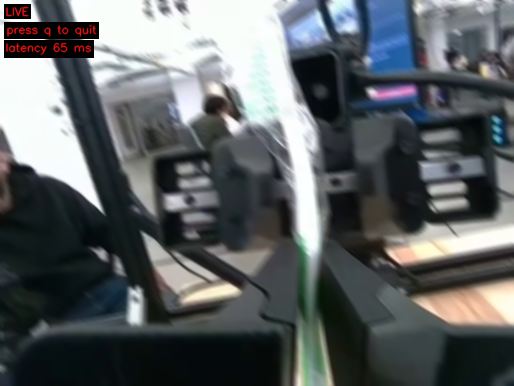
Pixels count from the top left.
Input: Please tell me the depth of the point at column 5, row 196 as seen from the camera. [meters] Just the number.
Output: 1.063
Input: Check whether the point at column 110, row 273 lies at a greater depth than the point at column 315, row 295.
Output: yes
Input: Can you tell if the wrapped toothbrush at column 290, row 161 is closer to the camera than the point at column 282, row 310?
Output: no
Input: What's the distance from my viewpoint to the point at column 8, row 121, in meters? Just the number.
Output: 3.587
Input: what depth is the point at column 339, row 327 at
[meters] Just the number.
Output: 0.072
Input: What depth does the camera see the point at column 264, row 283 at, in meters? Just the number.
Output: 0.074
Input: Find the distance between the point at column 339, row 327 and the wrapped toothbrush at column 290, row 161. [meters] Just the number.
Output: 0.046
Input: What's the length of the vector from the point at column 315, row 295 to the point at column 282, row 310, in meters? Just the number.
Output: 0.031
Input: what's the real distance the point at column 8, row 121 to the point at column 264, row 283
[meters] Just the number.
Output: 4.373
